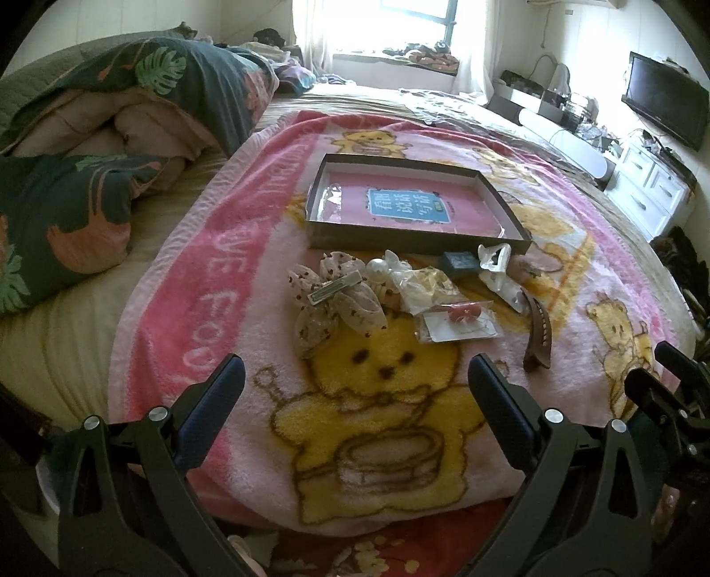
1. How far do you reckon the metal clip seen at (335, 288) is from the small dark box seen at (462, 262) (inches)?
6.0 in
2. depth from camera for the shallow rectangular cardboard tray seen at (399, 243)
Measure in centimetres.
31.6 cm
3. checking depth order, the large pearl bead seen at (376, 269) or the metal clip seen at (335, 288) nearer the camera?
the metal clip
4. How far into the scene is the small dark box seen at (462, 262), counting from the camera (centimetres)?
29.0 cm
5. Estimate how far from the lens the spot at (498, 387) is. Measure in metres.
0.084 m
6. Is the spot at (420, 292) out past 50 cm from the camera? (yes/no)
no
